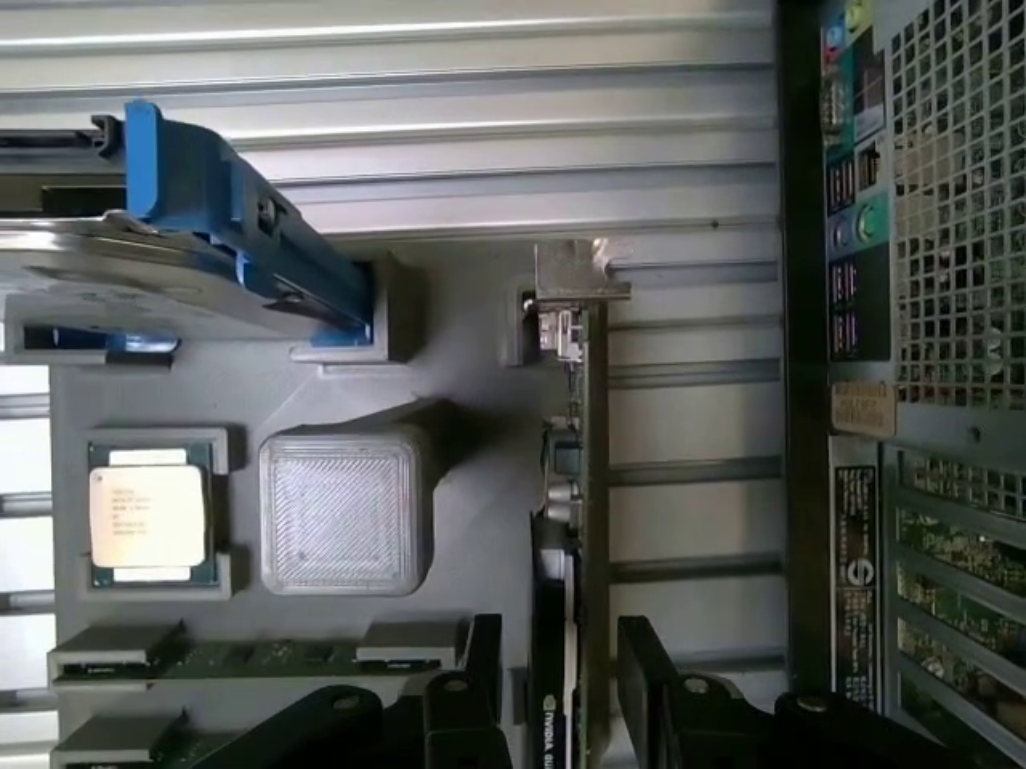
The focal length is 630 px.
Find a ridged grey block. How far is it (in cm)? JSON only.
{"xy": [343, 510], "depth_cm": 10.5}
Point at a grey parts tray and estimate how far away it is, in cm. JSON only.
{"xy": [464, 529], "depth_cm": 24.6}
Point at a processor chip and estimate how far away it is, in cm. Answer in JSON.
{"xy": [148, 510], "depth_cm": 22.7}
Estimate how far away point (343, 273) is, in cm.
17.9
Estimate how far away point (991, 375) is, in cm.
15.7
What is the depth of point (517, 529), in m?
0.246
